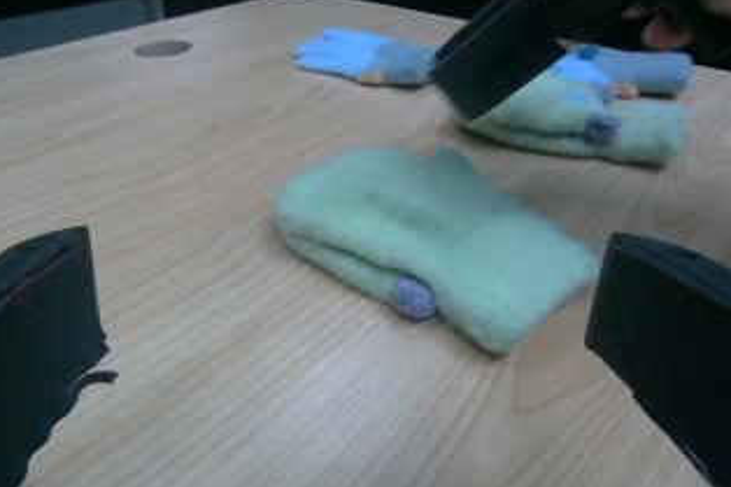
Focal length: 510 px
### How wide is the purple bobble at (413, 304) where the fingers would close on it, in centimetres?
1.5 cm

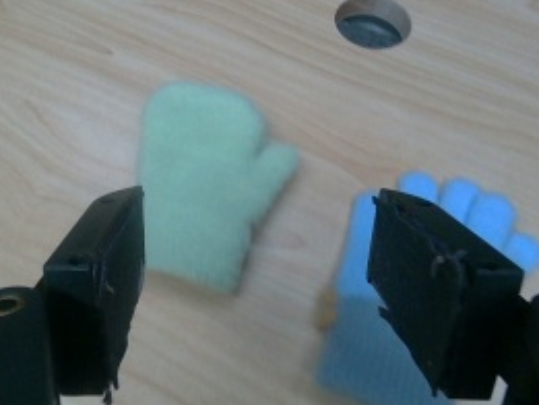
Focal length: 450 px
### How wide is the green mitten at (215, 172) where the fingers would close on it?
1) 7.1 cm
2) 3.8 cm
1

